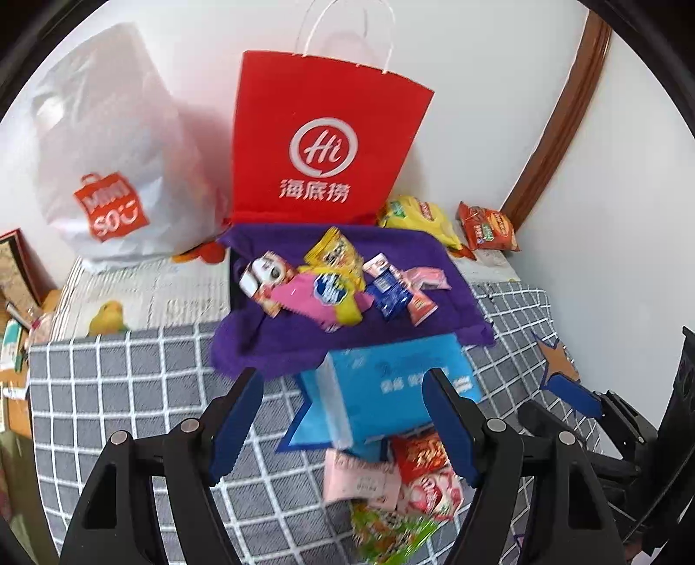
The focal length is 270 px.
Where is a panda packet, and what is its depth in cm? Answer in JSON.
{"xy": [269, 271], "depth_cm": 26.9}
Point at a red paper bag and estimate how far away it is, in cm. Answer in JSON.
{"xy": [324, 132], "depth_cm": 27.3}
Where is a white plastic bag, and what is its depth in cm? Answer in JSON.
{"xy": [126, 212], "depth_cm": 22.2}
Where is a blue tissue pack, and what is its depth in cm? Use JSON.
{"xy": [363, 395], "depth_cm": 21.6}
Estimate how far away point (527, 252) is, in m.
0.611
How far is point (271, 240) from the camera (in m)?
0.366
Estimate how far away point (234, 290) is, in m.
0.278
